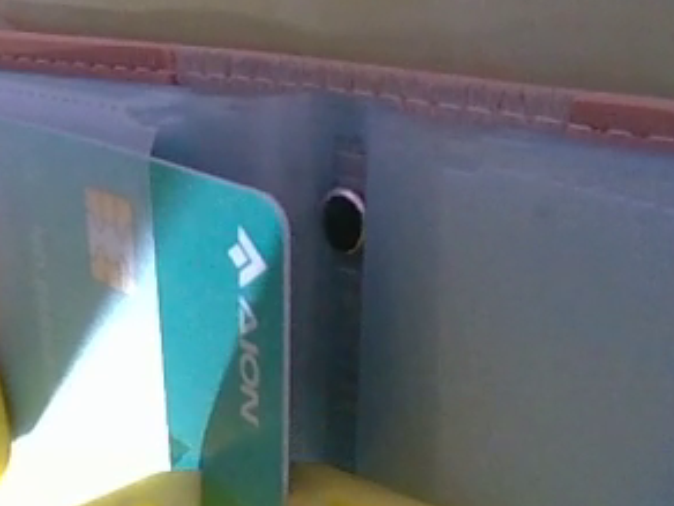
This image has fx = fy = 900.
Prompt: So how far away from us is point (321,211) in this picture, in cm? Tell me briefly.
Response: Roughly 9.3 cm.

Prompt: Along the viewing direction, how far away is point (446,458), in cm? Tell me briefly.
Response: About 9.5 cm from the camera.

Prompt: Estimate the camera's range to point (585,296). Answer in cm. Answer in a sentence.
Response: The camera is 8.3 cm from point (585,296).

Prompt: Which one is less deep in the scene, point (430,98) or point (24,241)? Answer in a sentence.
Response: Pretty sure it's point (430,98).

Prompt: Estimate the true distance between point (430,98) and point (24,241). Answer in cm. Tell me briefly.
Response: Best guess: 5.5 cm.

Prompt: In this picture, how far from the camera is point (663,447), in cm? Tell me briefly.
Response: Around 8.4 cm.

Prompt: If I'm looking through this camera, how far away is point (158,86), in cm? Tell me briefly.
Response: 9.7 cm, roughly.

